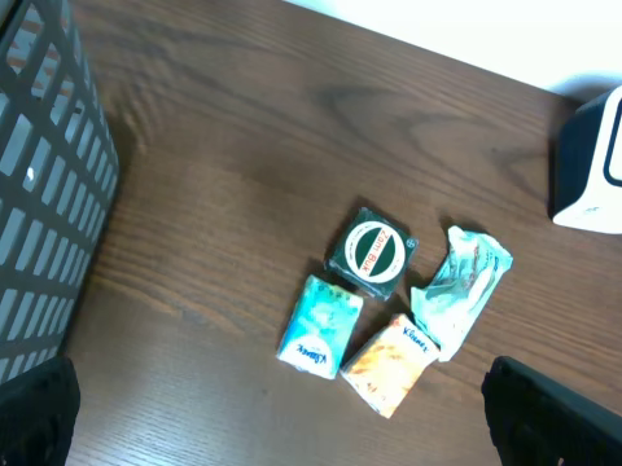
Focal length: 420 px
If a card slides sideways across the lens and the mint packet at pixel (328, 308) is still visible after the soft green-and-white packet at pixel (446, 304) is hidden, which side did the card come from, right or left? Answer in JSON.
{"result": "right"}
In a left-to-right mirrored copy of this picture, which half holds the soft green-and-white packet at pixel (446, 304): left or right? Answer in JSON.
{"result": "left"}
